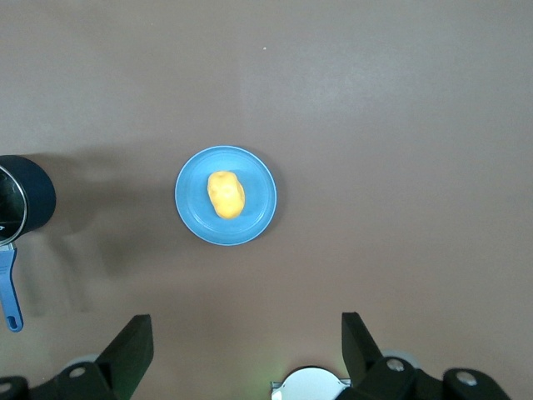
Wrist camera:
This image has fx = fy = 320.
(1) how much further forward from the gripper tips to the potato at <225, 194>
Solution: 41.7 centimeters
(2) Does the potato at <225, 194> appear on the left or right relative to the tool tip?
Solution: left
